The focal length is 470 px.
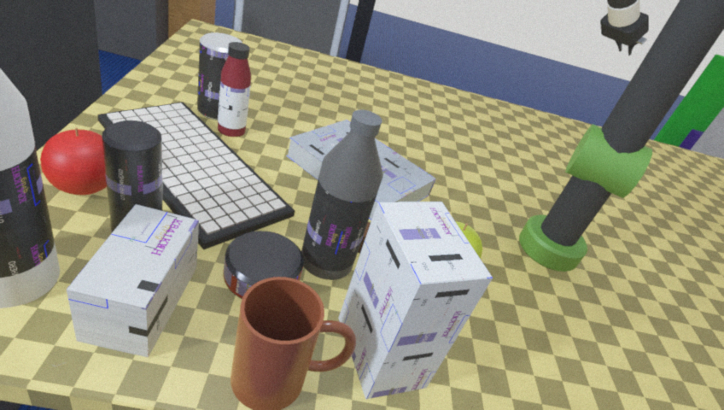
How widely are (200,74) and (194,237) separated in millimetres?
352

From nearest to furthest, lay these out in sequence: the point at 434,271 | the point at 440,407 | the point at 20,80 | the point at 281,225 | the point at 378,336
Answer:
the point at 434,271
the point at 378,336
the point at 440,407
the point at 281,225
the point at 20,80

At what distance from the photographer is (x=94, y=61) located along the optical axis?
1136 millimetres

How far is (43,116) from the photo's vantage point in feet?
3.232

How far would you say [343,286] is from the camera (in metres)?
0.553

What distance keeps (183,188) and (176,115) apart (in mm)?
179

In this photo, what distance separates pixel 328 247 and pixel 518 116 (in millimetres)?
750

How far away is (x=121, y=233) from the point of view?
438 mm

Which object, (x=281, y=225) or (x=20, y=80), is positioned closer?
(x=281, y=225)

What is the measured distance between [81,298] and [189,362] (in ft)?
0.360

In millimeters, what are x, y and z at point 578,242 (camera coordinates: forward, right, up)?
(685, 315, -54)

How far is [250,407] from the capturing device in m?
0.412

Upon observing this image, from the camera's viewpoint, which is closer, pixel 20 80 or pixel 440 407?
pixel 440 407

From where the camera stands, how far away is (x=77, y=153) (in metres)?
0.519

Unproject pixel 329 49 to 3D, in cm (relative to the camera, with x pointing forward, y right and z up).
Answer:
(188.8, -13.2, 62.4)

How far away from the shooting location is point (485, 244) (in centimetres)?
68.4

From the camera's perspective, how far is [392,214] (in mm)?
407

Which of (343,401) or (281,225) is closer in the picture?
(343,401)

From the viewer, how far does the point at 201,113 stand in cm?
76.1

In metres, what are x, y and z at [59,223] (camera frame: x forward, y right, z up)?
(0.522, -0.335, -0.020)

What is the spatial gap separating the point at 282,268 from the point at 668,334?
52.2cm

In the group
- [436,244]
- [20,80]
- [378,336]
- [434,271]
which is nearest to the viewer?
[434,271]

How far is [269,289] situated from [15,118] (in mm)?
230
